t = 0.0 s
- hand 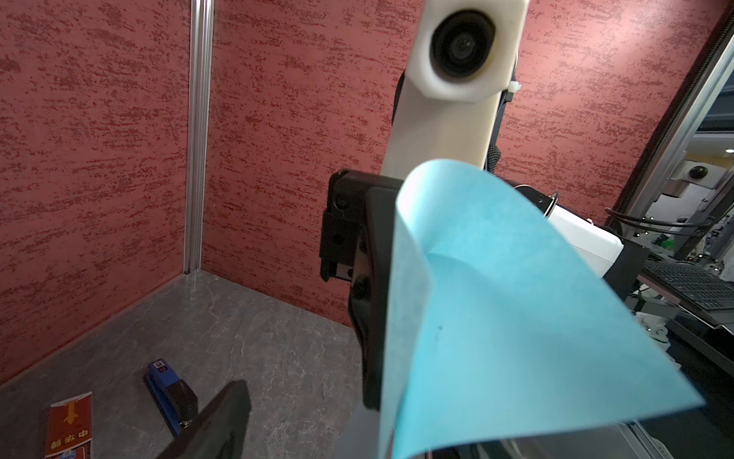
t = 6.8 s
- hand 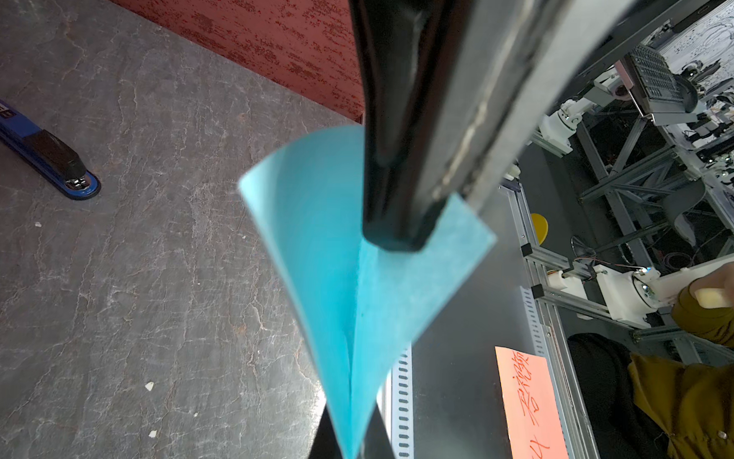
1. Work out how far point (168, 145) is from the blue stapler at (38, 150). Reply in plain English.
Roughly 15.7 centimeters in a straight line.
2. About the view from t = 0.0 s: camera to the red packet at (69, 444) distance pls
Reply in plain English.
Looks like 37.8 centimeters.
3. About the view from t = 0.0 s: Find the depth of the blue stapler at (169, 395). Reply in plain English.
Approximately 45.2 centimeters.
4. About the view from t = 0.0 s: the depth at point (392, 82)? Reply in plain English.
It's roughly 64.7 centimeters from the lens.
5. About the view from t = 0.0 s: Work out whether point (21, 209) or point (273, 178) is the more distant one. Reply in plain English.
That's point (273, 178).
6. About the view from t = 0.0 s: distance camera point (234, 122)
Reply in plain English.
72.1 centimeters or so.
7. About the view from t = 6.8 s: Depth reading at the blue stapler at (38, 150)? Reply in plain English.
That's 32.8 centimeters.
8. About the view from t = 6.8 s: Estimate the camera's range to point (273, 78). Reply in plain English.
67.5 centimeters.
